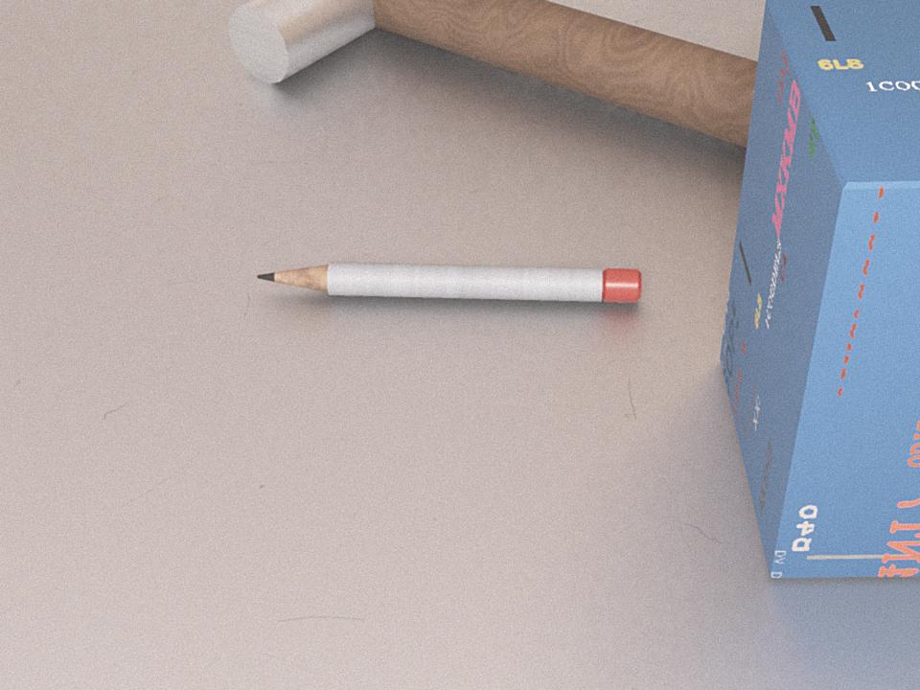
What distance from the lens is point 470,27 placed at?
1.384 feet

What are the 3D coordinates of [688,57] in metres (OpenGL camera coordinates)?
(0.068, 0.085, -0.384)

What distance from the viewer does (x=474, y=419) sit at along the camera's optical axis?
0.989ft

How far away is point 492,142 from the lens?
0.398 meters

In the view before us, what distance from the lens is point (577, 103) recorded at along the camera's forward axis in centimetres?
41.5

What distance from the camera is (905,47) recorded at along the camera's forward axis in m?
0.237

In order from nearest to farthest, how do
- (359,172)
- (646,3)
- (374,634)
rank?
(374,634), (359,172), (646,3)

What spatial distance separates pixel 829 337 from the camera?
22.2 centimetres

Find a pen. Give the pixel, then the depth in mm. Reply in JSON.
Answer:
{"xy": [467, 281], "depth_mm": 331}

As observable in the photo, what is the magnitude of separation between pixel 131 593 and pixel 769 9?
17.3 centimetres

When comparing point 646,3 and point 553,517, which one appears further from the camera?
point 646,3

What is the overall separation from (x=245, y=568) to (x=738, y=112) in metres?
0.200

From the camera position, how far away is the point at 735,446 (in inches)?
11.50

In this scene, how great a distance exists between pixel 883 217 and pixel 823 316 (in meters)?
0.021

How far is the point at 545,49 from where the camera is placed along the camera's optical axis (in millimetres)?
407

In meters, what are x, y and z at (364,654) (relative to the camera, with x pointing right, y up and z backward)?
(-0.018, -0.060, -0.251)

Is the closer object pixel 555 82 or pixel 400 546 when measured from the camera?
pixel 400 546

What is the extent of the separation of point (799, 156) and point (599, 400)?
93 millimetres
